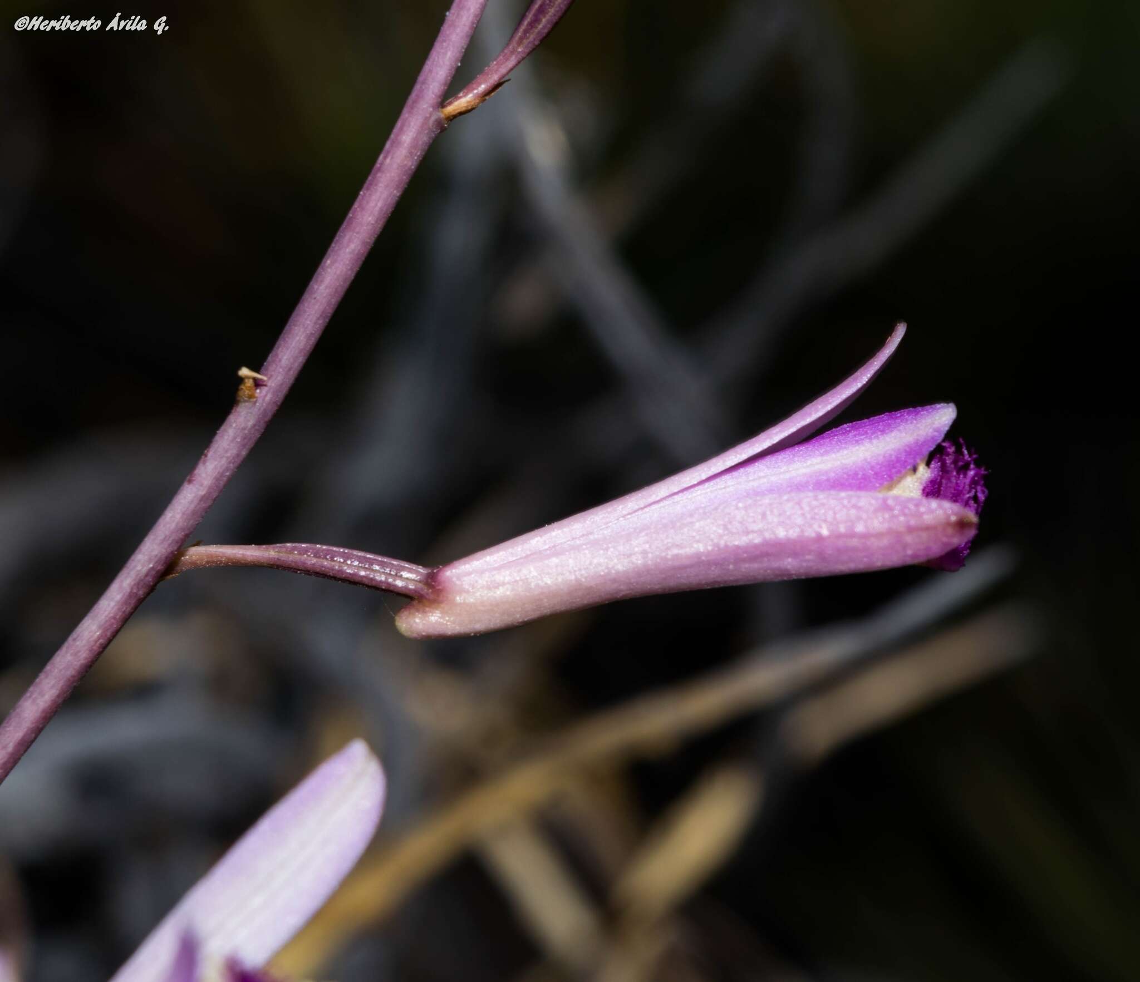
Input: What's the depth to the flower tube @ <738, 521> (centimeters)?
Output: 6.8 centimeters
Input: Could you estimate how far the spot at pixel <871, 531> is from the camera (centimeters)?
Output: 6.7 centimeters
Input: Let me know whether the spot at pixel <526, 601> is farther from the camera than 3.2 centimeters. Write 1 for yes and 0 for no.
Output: 1
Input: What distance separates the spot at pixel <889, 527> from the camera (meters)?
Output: 0.067 meters
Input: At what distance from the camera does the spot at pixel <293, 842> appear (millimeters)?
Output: 76 millimeters
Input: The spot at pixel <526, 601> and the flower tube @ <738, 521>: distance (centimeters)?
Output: 0.8 centimeters
